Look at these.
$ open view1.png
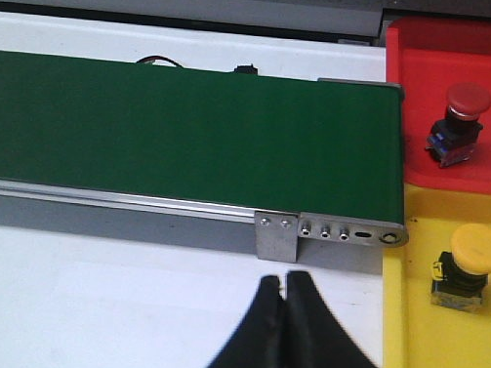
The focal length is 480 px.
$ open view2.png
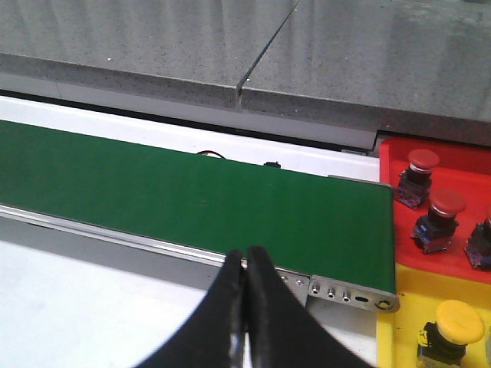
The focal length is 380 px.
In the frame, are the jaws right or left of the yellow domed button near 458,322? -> left
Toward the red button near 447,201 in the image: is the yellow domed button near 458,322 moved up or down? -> up
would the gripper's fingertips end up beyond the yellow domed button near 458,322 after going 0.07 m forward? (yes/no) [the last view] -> no
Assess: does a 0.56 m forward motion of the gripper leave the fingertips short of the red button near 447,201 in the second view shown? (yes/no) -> no
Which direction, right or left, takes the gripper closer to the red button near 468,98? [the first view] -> right
